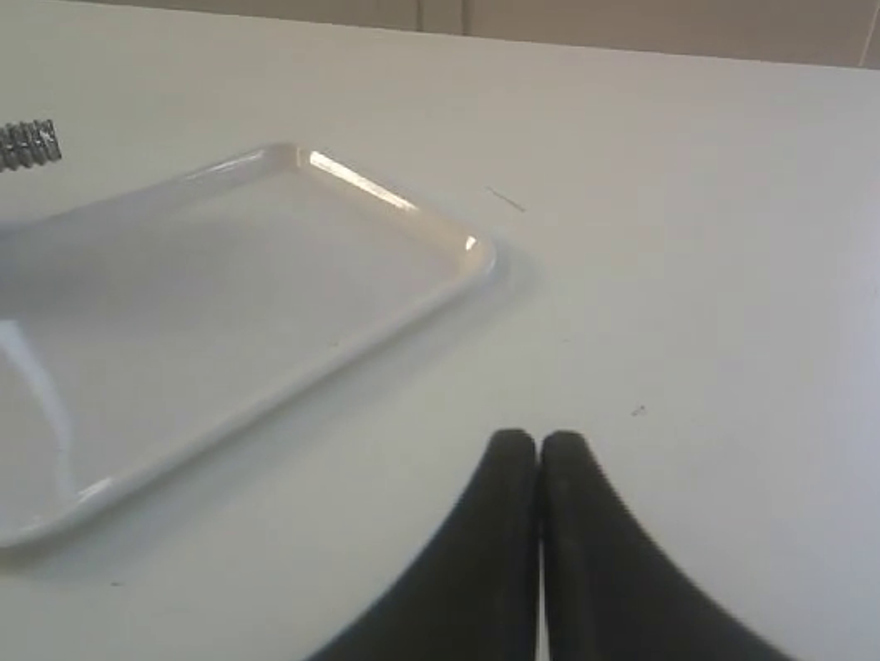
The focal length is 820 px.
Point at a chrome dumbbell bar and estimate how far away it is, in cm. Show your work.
Position in the image: (27, 143)
Opposite edges: (26, 123), (31, 166)
Size in the image = sqrt((31 - 26)^2 + (166 - 123)^2) = 43 px
True size ≈ 2.2 cm
Depth = focal length * true size / size in the image = 820 * 2.2 / 43 = 42.0 cm
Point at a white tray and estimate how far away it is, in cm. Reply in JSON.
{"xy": [168, 309], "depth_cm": 38.7}
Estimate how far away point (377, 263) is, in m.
0.42
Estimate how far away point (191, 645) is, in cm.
25.2
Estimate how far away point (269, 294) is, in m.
0.40
